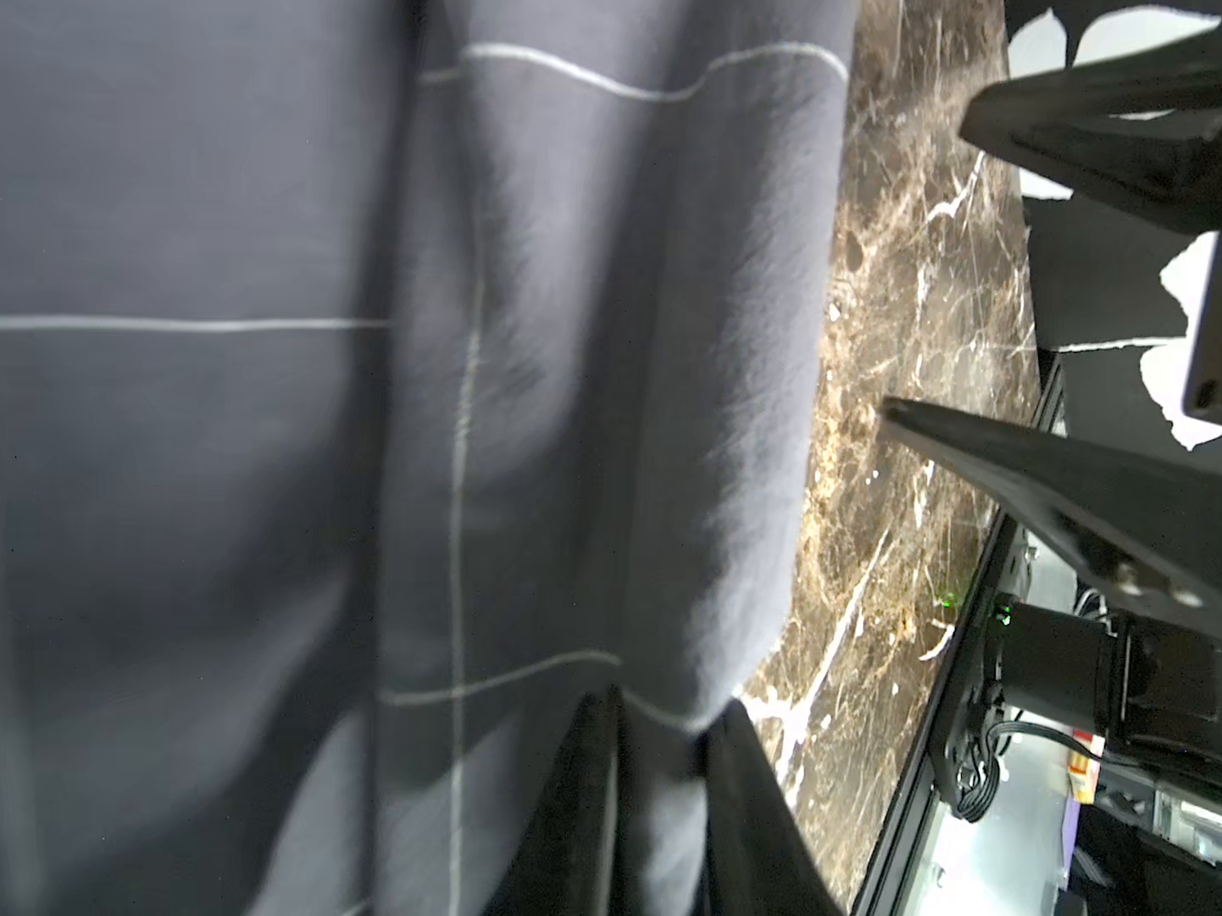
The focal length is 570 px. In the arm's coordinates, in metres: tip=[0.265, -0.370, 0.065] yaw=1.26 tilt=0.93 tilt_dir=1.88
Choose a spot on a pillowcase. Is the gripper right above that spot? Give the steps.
Pillowcase: pixel (224, 344)
Where the gripper would land: (558, 663)
Error right in the picture ≈ -0.054 m
Error up in the picture ≈ 0.058 m
Picture right, in the arm's axes = (cos(yaw), sin(yaw)) = (cos(1.26), sin(1.26)) = (0.306, 0.952)
Picture up, in the arm's axes = (-sin(yaw), cos(yaw)) = (-0.952, 0.306)
Move = error right * picture right + error up * picture up = -0.054 * (0.306, 0.952) + 0.058 * (-0.952, 0.306) = (-0.072, -0.034) m
New position = tip + move = (0.265, -0.370) + (-0.072, -0.034) = (0.193, -0.404) m
Distance to move = sqrt((-0.072)^2 + (-0.034)^2) = 0.080 m
Lined up (within 0.02 m)? 0.080 >= 0.02, so no
